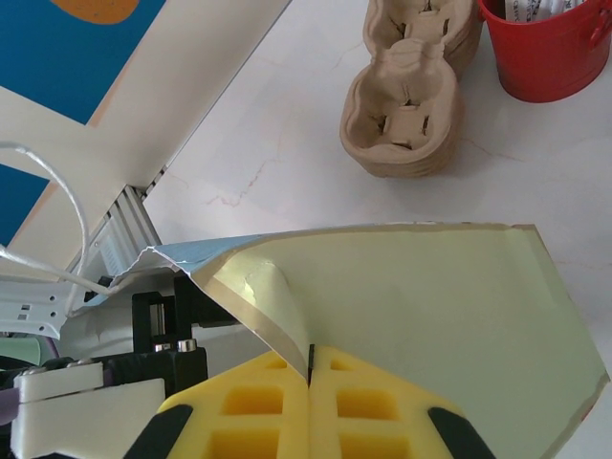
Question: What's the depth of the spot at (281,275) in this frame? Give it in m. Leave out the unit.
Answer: 0.098

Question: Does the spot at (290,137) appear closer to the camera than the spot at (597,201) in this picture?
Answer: no

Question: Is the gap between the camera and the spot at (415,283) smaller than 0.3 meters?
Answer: yes

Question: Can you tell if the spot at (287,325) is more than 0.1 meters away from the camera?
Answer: no

